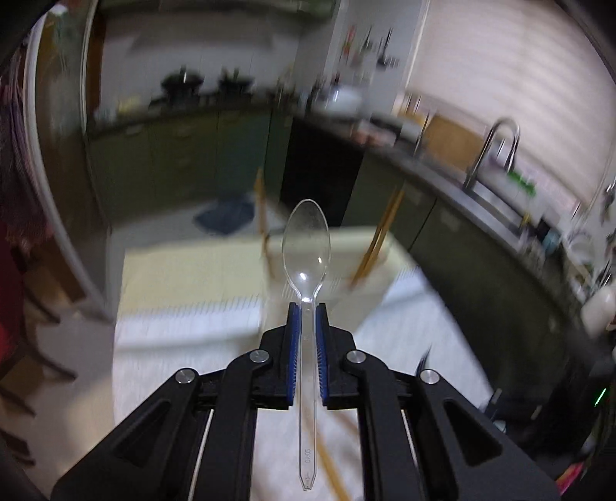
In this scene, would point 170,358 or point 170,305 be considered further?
point 170,305

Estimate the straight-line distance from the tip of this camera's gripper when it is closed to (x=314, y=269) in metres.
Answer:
0.028

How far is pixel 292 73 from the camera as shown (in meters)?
1.792

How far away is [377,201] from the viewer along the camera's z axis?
103.6cm

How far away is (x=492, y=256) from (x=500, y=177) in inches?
25.47

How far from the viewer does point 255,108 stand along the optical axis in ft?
4.569

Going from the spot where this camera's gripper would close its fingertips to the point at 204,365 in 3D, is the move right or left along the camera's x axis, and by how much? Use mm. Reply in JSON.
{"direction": "left", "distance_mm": 140}

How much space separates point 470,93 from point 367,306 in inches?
58.67

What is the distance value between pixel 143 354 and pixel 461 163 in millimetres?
1508

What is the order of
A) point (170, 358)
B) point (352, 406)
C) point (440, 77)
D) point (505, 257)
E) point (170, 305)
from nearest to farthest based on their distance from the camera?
point (352, 406), point (170, 358), point (170, 305), point (505, 257), point (440, 77)

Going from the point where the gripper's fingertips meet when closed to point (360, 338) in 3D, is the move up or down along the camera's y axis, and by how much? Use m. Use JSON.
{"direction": "down", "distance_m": 0.103}

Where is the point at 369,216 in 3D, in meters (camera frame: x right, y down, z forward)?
(0.306, -0.176, 1.103)

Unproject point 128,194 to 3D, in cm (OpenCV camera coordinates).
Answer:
(-120.6, -40.0, 123.8)

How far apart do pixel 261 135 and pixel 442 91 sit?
4.280 ft

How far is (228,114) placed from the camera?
4.321ft

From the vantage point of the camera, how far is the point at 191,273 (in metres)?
0.390

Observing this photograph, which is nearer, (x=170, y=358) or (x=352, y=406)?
(x=352, y=406)

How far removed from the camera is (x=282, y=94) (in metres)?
1.609

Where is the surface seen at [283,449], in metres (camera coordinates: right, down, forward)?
(-0.028, 0.242, 0.217)

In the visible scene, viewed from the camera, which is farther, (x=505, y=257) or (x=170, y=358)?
(x=505, y=257)

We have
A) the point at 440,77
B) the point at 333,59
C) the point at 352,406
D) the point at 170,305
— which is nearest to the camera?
the point at 352,406

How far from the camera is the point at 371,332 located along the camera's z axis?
373 mm

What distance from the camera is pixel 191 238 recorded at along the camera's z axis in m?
1.454

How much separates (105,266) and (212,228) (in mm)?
807

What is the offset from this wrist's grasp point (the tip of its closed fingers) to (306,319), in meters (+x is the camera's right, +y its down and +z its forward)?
(0.000, 0.002, -0.001)

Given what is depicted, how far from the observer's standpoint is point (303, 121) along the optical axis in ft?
4.111

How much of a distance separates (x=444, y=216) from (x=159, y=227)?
1720mm
